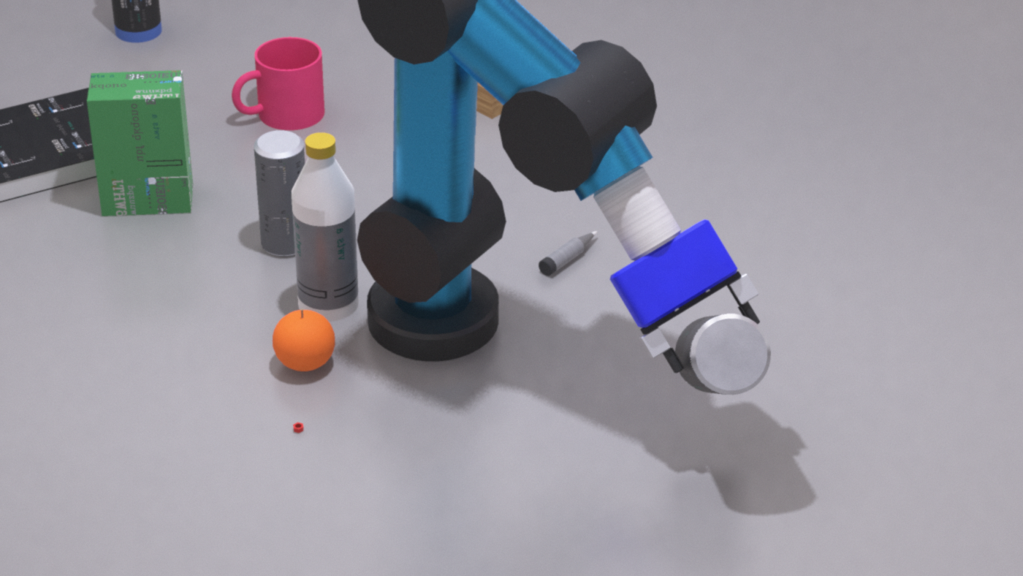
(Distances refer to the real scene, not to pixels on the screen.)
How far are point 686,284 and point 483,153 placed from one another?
0.559 meters

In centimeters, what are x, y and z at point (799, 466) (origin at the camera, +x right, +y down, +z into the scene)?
(27.6, 17.1, 196.0)

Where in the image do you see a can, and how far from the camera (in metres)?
(277, 188), 2.167 metres

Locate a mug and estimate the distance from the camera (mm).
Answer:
(286,84), 2393 mm

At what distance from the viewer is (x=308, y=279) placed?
6.911 feet

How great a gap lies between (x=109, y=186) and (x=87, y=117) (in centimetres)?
17.5

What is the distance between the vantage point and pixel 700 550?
6.122ft

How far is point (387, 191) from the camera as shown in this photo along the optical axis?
2.330 m

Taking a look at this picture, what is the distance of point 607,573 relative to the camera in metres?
1.841

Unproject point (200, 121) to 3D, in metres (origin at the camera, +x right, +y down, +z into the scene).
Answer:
(-0.372, -0.199, 2.444)

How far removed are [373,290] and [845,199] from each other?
573mm

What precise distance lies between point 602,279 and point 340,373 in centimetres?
31.7

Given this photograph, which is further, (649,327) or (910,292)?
(910,292)

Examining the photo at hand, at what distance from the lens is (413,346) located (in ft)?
6.788

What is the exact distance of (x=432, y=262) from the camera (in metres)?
2.000

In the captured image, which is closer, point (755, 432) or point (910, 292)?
point (755, 432)

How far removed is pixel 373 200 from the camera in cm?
231.4

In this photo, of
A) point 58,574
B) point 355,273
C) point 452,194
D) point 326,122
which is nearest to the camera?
point 58,574

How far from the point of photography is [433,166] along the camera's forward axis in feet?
6.454
